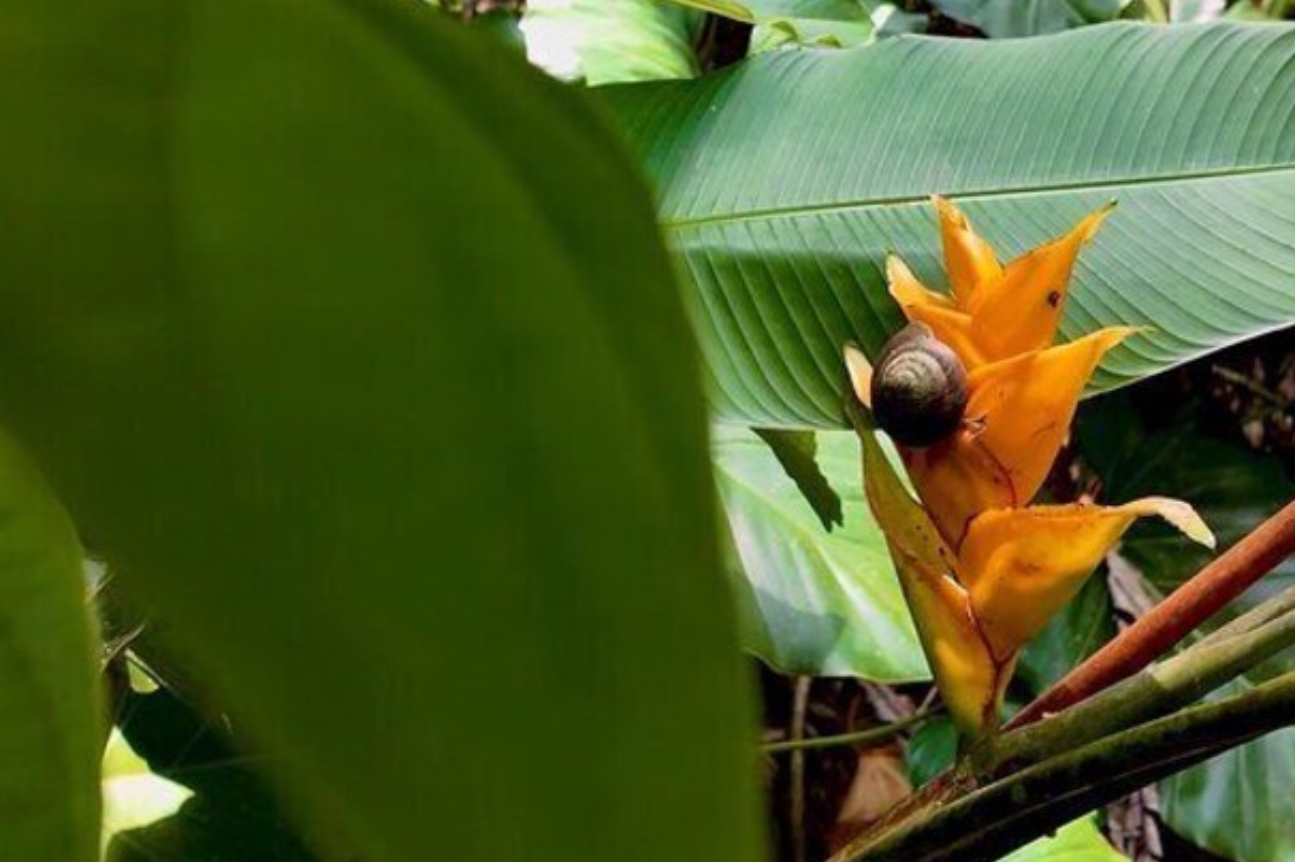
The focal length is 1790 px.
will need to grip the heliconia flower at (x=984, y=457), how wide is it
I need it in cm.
7.4
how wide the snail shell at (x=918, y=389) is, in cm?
2.7
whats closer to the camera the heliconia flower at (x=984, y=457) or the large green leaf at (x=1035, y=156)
heliconia flower
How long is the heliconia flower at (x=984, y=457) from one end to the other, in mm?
119
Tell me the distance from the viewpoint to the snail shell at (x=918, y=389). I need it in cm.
39.9
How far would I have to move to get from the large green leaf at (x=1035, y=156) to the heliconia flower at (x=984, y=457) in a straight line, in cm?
18.1
